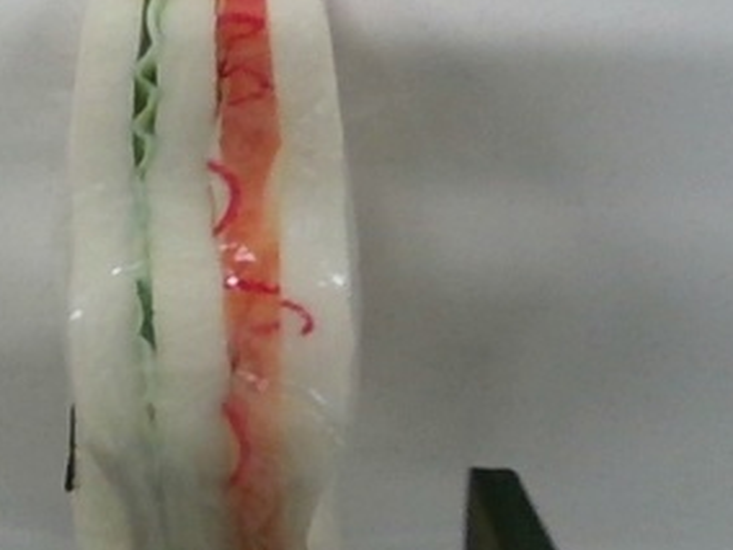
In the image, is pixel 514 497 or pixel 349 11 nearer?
pixel 514 497

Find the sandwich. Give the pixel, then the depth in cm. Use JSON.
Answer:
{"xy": [212, 339], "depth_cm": 14.9}

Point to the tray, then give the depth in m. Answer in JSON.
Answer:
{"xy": [685, 1], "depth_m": 0.222}

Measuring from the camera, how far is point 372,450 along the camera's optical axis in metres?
0.26

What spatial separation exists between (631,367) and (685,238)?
0.04 meters

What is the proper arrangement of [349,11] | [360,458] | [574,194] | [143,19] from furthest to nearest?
[360,458] → [574,194] → [349,11] → [143,19]

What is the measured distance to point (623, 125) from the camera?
231 millimetres

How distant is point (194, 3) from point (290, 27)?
19 mm

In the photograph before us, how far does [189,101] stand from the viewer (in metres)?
0.17

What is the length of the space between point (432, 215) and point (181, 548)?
10.9 centimetres

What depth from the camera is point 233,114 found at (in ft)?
0.55

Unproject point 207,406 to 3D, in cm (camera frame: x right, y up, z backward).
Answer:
(-2.3, -1.9, -14.7)

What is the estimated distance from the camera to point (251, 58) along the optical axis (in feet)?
0.57

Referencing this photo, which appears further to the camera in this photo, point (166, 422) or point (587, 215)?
point (587, 215)

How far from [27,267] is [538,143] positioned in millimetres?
122

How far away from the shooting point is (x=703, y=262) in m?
0.25

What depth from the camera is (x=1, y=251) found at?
0.23 meters

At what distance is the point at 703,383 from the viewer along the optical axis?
0.848 feet

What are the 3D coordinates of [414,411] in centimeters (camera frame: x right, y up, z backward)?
(1.1, -3.3, -25.4)
